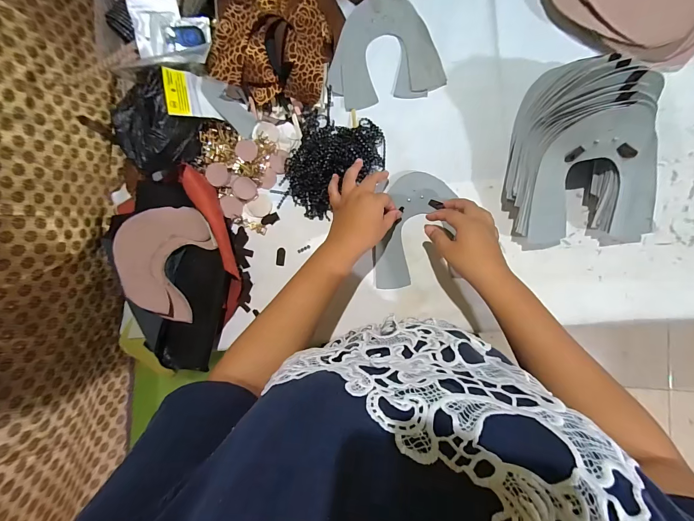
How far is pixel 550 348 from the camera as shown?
320 millimetres

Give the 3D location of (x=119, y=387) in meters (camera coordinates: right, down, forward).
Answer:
(-0.432, 0.241, 0.597)

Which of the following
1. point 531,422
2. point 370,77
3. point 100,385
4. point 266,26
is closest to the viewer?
point 531,422

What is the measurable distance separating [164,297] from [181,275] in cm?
4.3

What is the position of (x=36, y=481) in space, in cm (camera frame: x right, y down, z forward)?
(-43.3, 30.7, 43.8)

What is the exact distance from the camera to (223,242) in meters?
0.460

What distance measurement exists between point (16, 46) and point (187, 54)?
0.201 m

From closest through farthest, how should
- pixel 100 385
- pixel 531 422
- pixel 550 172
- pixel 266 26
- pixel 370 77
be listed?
pixel 531 422 < pixel 550 172 < pixel 266 26 < pixel 370 77 < pixel 100 385

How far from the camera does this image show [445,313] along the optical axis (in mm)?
446

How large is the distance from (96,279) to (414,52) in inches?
24.63

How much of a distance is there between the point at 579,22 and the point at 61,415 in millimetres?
927

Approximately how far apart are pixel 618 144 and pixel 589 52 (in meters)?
0.163

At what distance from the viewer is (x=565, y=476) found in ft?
0.501

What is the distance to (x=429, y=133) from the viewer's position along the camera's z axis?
48.0cm

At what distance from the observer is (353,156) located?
45.5cm

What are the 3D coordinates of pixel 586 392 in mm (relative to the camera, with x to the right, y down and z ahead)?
(225, 123, 295)

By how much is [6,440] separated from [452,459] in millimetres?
551

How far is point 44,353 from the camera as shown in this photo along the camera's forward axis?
444 mm

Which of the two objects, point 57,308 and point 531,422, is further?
point 57,308

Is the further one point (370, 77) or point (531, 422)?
point (370, 77)

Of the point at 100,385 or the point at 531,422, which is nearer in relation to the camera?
the point at 531,422

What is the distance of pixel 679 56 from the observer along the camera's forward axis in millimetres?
421

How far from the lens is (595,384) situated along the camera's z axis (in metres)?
0.298
